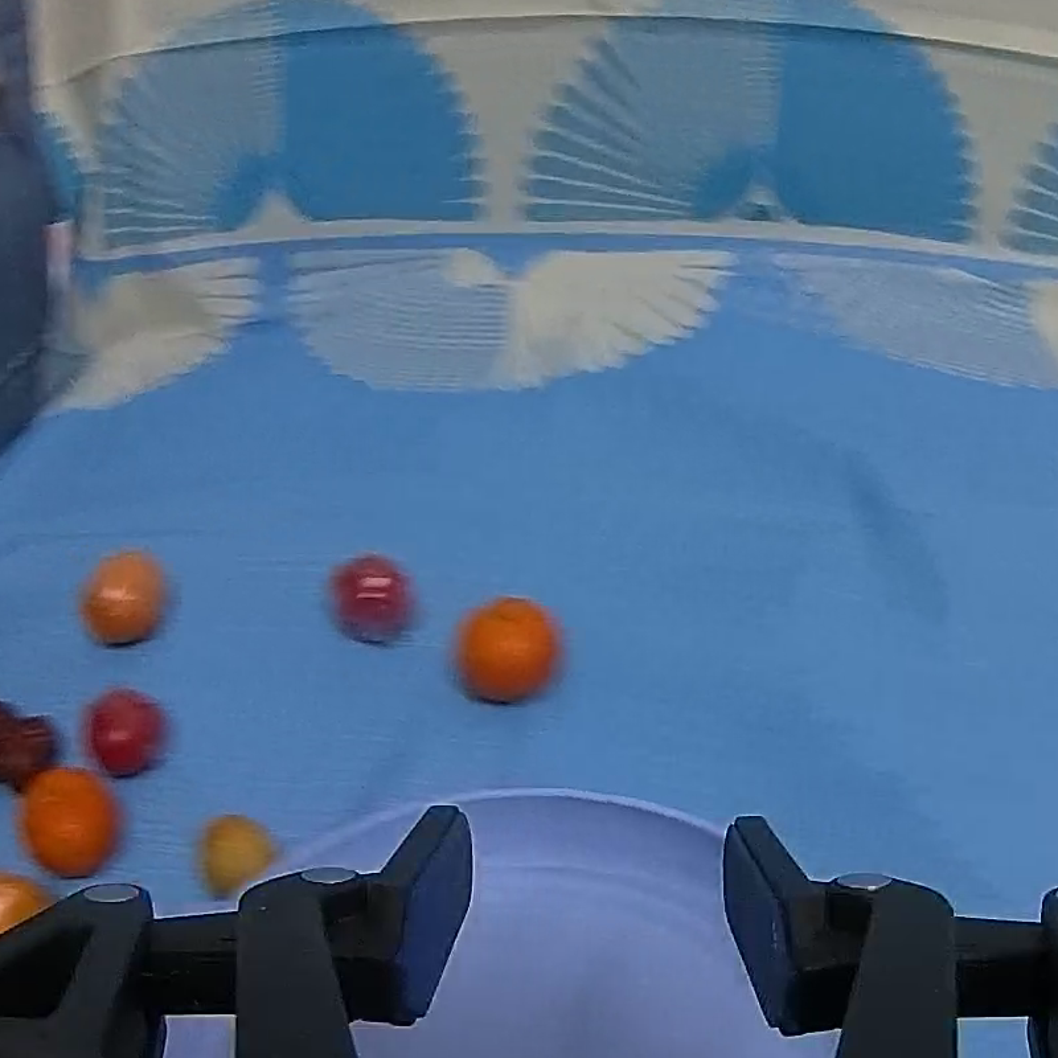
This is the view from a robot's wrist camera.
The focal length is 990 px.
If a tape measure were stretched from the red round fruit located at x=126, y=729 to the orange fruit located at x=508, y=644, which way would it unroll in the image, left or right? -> right
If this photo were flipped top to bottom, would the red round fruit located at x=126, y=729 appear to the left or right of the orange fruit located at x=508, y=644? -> left
